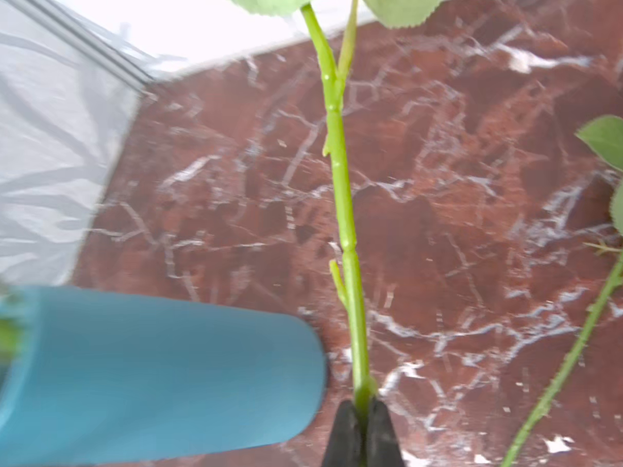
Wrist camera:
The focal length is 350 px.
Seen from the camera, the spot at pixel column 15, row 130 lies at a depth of 63.0 centimeters.
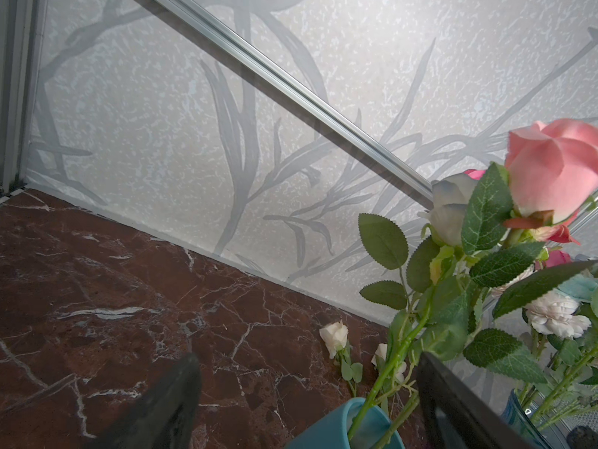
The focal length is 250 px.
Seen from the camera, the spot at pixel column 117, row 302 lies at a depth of 40.5 centimeters.
